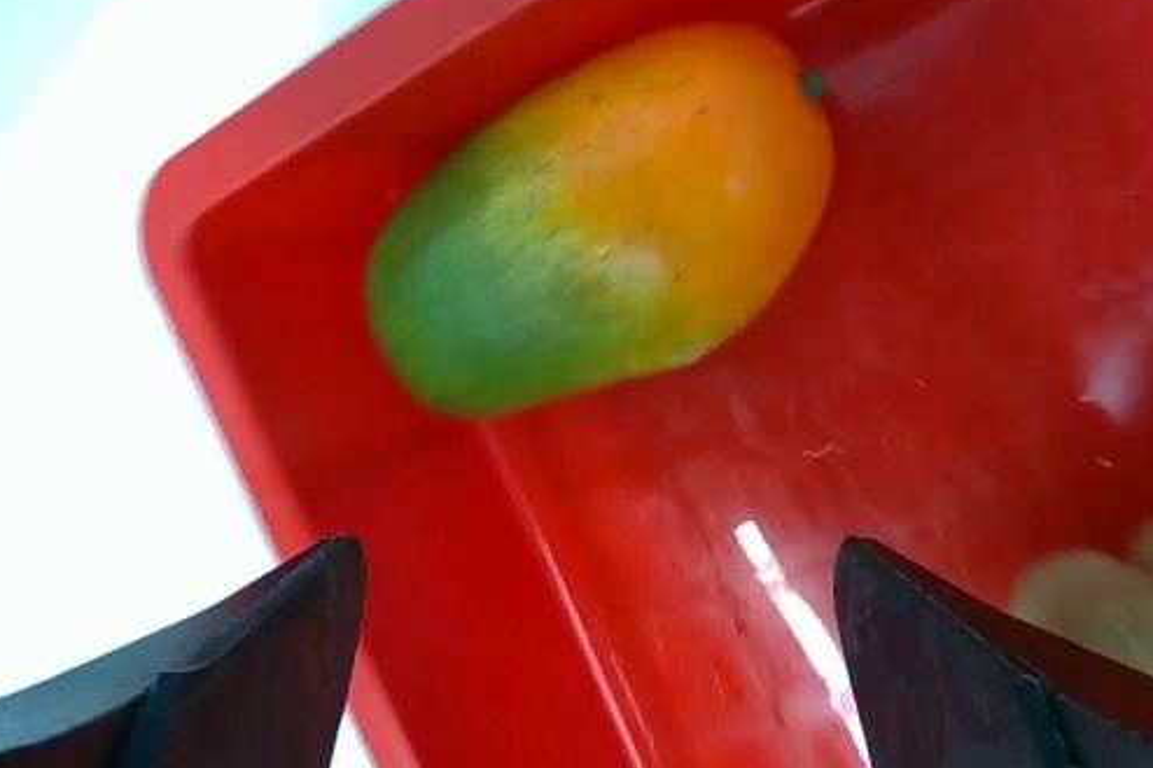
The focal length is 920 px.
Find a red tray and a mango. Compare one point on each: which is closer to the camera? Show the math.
Red tray: pixel (1051, 327), depth ≈ 19.8 cm
Mango: pixel (610, 232), depth ≈ 16.8 cm
Comparison: 16.8 < 19.8
Closer to the camera: mango
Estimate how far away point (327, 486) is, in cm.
20.5
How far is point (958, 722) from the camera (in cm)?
10.0
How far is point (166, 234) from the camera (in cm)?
18.9
